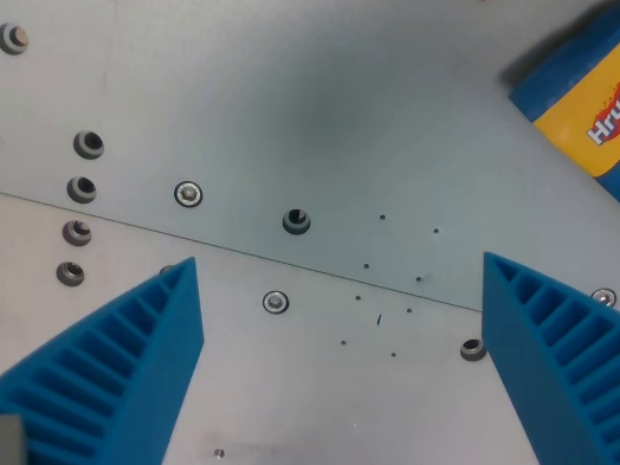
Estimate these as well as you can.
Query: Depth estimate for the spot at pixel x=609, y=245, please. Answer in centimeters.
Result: 52.1 cm
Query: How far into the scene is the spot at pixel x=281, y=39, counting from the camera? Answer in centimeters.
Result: 45.7 cm
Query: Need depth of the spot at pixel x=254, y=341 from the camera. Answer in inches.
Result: 22.0 in
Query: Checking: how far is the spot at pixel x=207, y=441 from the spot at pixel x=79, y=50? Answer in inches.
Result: 12.9 in
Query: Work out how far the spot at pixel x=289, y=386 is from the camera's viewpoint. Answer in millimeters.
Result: 578 mm
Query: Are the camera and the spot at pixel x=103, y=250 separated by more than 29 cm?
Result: yes
